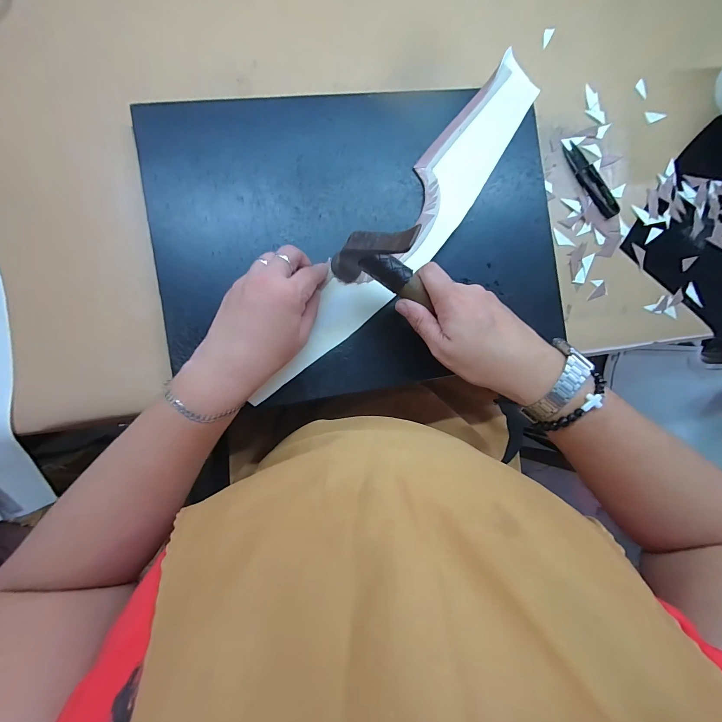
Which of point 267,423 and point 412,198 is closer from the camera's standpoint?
point 412,198

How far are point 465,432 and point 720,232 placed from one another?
1.319ft

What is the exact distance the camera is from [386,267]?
10.54 inches

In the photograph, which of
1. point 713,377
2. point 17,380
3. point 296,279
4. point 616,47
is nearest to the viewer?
point 296,279

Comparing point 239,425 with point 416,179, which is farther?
point 239,425

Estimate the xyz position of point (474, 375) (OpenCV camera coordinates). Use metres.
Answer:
(0.092, 0.012, 0.258)

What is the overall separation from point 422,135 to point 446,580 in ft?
1.264

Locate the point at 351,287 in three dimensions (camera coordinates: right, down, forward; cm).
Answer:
(-1.0, -7.5, 32.5)

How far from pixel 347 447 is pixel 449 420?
23.7 cm

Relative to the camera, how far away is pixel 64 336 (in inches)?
12.53

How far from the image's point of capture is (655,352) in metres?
0.629

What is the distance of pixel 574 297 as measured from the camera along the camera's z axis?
376 millimetres

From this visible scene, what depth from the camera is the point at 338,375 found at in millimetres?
319

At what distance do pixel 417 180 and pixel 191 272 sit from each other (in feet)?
0.801

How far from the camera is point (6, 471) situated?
312mm

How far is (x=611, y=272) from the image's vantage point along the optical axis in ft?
1.251

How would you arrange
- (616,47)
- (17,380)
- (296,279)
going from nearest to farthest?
(296,279) → (17,380) → (616,47)

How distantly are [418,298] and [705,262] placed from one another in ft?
1.295

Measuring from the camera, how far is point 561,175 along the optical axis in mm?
372

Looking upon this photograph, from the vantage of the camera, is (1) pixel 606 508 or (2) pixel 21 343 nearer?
(1) pixel 606 508

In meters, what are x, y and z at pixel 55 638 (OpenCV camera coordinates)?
(-0.176, 0.160, 0.184)

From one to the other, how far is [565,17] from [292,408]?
572 mm

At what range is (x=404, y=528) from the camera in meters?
0.132
